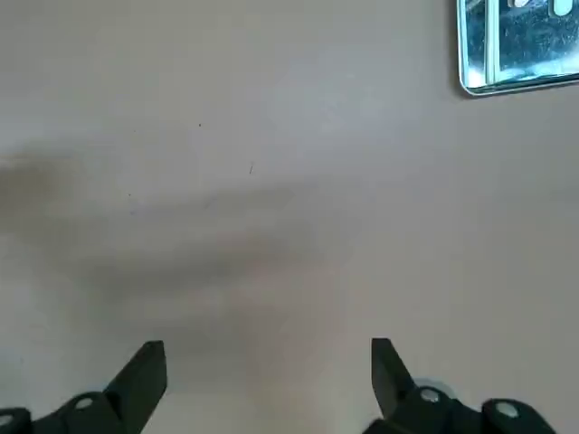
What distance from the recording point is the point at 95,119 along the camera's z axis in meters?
0.52

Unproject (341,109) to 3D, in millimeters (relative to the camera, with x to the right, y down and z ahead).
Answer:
(74, -158, 508)

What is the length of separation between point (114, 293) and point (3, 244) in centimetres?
19.1

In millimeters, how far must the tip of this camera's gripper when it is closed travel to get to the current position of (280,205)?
389

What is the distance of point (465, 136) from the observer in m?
0.51

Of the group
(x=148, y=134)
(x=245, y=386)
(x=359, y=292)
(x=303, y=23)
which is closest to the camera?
(x=303, y=23)

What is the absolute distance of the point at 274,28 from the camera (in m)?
0.49

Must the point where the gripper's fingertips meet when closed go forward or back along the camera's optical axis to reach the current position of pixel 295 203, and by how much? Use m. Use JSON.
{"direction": "forward", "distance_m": 0.380}

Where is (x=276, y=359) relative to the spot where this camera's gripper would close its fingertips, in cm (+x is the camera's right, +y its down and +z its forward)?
(-1.6, 18.2, 43.2)

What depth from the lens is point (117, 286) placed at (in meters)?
0.57

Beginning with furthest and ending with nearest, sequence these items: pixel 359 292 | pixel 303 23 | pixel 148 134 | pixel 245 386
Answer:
pixel 245 386 → pixel 359 292 → pixel 148 134 → pixel 303 23

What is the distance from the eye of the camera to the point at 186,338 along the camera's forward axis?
0.58 m

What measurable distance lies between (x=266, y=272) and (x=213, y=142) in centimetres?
21.7

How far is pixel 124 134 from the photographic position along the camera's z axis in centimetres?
52.1

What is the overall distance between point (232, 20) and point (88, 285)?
1.535 feet

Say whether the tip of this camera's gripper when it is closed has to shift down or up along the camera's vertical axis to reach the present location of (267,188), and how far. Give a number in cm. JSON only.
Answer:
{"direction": "up", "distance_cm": 10.0}

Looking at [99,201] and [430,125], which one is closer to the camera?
[430,125]

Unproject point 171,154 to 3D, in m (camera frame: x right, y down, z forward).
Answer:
(-0.179, -0.097, 0.526)

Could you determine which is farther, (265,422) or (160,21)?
(265,422)

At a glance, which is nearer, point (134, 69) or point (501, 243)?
point (134, 69)

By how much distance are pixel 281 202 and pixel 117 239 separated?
26.8cm

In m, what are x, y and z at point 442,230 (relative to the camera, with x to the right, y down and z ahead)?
(0.235, 0.018, 0.539)

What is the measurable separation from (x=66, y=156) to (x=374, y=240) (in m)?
0.49

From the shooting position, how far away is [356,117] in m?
0.51

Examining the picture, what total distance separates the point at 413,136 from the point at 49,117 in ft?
1.78

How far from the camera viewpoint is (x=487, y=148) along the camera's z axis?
51.3cm

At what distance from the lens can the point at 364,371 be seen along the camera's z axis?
587mm
